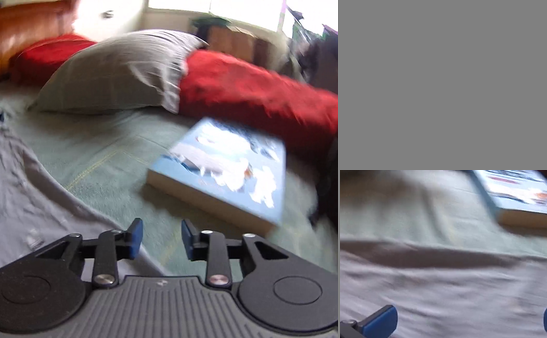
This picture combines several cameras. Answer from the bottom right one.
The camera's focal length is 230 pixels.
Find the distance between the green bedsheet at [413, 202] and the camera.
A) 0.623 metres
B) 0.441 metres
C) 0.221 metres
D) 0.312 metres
D
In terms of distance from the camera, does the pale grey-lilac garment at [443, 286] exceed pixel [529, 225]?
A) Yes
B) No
B
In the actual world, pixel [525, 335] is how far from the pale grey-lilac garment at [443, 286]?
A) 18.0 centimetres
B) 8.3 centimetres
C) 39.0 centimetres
B
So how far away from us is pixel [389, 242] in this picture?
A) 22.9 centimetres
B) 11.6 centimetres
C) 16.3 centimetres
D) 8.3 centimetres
A
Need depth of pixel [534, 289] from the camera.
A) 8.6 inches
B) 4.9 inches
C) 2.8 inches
A
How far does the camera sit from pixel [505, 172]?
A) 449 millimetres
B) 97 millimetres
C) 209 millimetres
A
